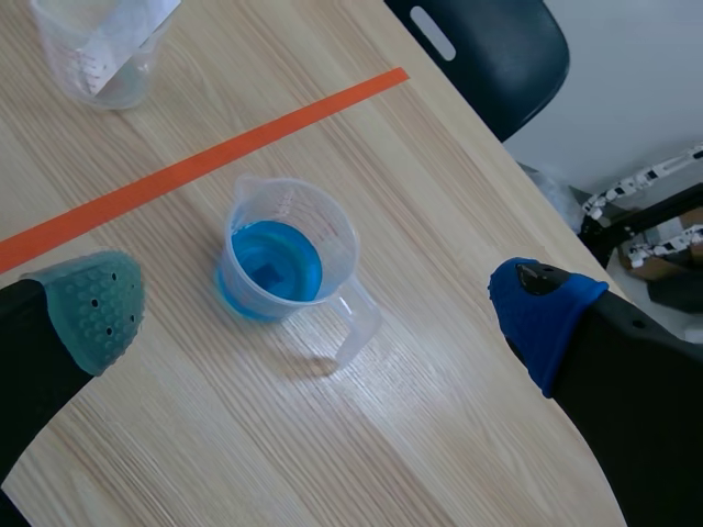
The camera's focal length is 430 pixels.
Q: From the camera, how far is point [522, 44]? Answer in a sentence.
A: Point [522, 44] is at a depth of 645 millimeters.
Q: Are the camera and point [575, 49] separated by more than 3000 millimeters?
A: nope
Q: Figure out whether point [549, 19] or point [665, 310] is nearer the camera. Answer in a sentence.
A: Of point [665, 310] and point [549, 19], the camera is closer to point [549, 19].
